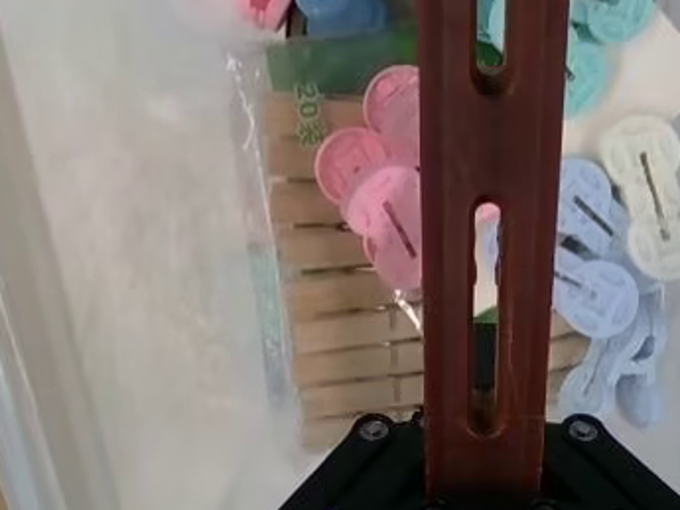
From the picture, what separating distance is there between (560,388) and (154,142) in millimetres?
163

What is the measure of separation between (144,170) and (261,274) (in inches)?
2.06

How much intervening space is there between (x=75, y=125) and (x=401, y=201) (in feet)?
0.36

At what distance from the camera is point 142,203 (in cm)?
27.1

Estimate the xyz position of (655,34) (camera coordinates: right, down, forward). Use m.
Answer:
(0.101, -0.071, 0.239)

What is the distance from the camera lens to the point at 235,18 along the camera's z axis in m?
0.24

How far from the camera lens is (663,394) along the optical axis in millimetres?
295

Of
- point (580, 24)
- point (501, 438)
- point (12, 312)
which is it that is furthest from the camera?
point (580, 24)

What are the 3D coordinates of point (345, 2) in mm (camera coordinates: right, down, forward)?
(2, -74, 228)

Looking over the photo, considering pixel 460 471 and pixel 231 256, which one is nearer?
pixel 460 471

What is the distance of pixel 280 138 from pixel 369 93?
0.03 m

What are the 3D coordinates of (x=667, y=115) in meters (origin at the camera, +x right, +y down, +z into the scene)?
(0.108, -0.046, 0.247)

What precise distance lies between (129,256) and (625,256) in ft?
0.56

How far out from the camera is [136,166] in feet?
0.87

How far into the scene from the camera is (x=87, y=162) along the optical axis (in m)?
0.26

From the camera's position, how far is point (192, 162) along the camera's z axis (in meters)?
0.26

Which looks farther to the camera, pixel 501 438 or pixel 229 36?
pixel 229 36

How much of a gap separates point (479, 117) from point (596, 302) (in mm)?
160

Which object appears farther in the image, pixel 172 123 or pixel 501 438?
pixel 172 123

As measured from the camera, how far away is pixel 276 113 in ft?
0.81

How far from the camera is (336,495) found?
13.8 cm

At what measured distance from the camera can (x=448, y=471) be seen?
0.422ft

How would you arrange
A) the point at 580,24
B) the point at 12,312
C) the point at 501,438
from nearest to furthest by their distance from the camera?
1. the point at 501,438
2. the point at 12,312
3. the point at 580,24
